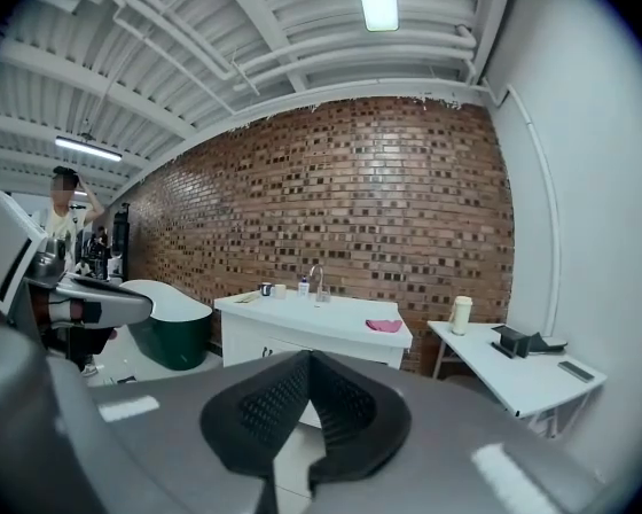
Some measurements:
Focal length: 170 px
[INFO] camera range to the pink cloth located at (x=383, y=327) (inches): 28.5
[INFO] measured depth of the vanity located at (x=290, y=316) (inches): 31.4
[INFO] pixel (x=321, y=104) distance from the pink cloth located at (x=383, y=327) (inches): 70.6
